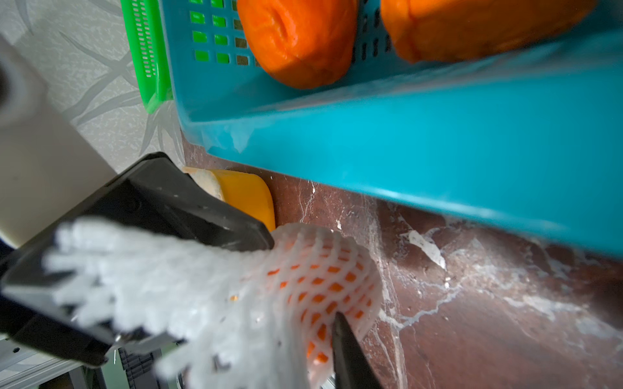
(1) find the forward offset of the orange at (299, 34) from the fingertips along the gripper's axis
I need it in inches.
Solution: approx. 2.9 inches
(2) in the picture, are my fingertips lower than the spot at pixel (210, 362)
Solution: no
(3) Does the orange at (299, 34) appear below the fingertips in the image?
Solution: no
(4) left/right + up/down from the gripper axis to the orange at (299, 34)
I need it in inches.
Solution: left by 0.1 inches and up by 4.2 inches
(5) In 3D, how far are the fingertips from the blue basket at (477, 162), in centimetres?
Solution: approx. 8.9 centimetres
